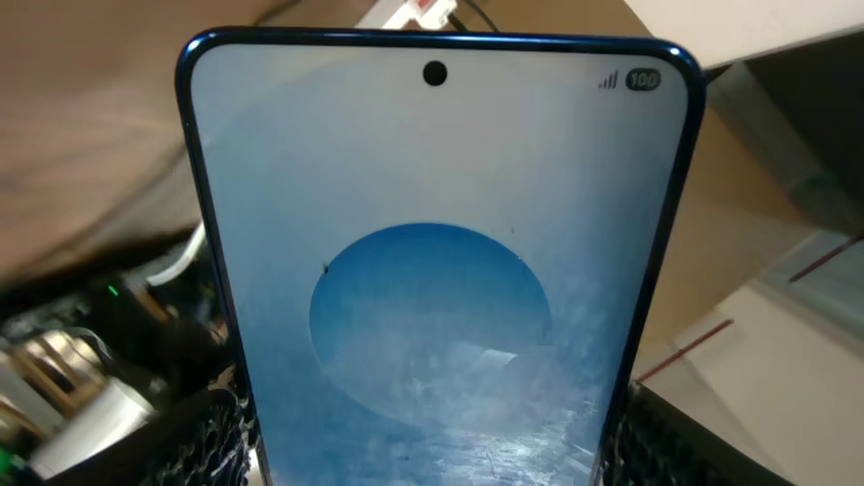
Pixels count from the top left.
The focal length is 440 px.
Before grasping the phone at (432, 270), what lateral and vertical alignment move is needed?
(1) right: 0.0 centimetres / up: 3.4 centimetres
(2) right: 0.0 centimetres / down: 3.4 centimetres
Answer:
(1)
